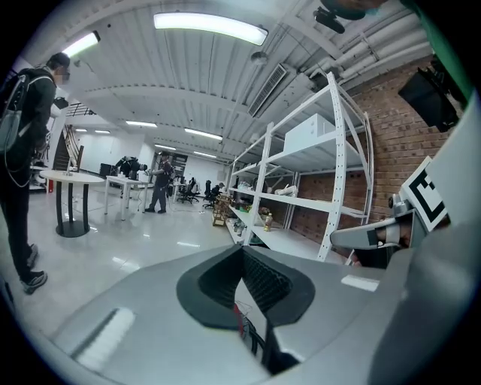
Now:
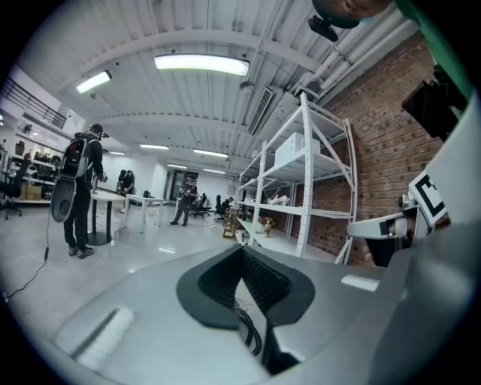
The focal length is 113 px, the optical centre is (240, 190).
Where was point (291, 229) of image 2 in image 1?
[291, 223]
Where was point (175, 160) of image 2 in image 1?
[163, 140]
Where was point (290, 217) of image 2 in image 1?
[291, 209]
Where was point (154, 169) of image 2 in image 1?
[140, 150]
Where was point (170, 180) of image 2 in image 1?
[157, 162]
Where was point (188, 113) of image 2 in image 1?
[183, 86]
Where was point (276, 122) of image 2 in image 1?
[282, 104]
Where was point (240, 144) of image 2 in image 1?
[237, 126]
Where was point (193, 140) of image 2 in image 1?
[185, 119]
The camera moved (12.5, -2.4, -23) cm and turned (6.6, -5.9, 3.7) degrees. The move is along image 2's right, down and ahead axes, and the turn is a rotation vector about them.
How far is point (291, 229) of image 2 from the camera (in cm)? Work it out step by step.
Match in image 1: (291, 223)
Lens distortion: too large to triangulate
Depth by eye: about 164.0 cm
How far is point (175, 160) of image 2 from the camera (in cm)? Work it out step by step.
Match in image 1: (163, 140)
Lens distortion: too large to triangulate
Depth by eye: about 531.3 cm
